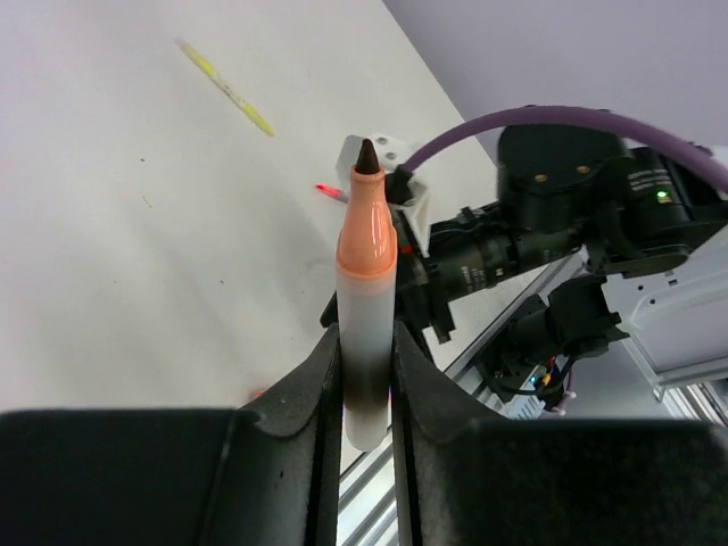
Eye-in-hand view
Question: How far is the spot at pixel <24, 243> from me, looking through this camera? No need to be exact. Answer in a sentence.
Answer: In camera coordinates, the spot at pixel <24, 243> has a depth of 333 mm.

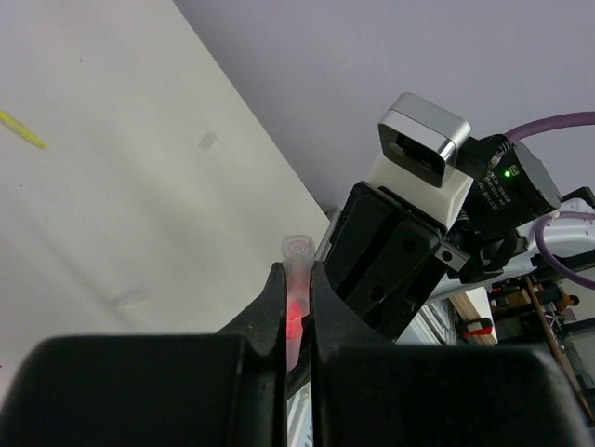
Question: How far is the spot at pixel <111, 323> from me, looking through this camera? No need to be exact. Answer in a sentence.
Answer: In camera coordinates, the spot at pixel <111, 323> has a depth of 333 mm.

